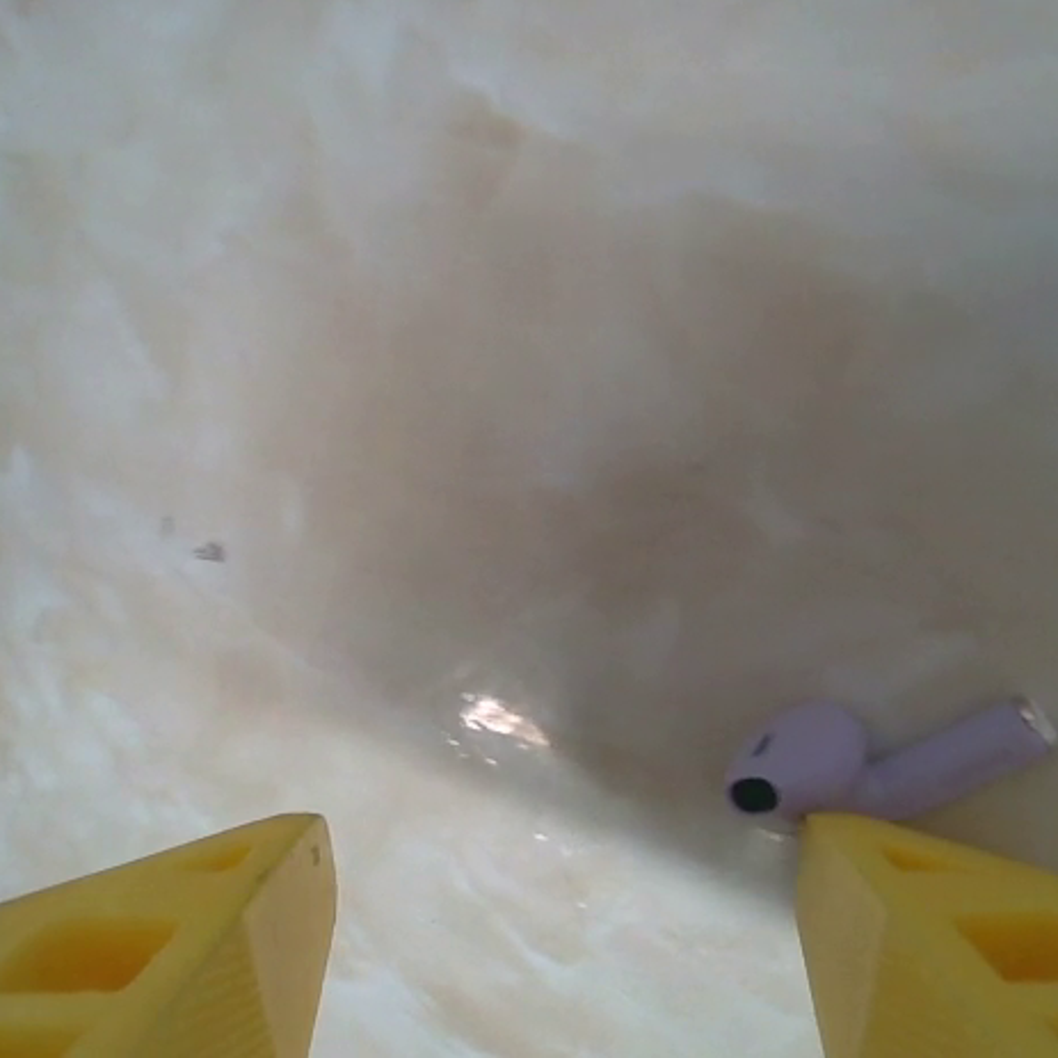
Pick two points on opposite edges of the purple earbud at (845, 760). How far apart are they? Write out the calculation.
Actual span: about 3.2 cm
Edges: (734, 762), (1038, 758)
Apparent span = sqrt((1038 - 734)^2 + (762 - 758)^2) = 304 px
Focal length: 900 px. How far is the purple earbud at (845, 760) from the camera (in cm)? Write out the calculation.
Depth = focal length * actual span / apparent span = 900 * 3.2 / 304 = 9.5 cm
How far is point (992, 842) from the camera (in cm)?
9.7
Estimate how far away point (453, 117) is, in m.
0.112
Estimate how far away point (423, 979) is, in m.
0.130
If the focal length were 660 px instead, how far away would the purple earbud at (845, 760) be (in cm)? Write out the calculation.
Depth = focal length * actual span / apparent span = 660 * 3.2 / 304 = 6.9 cm
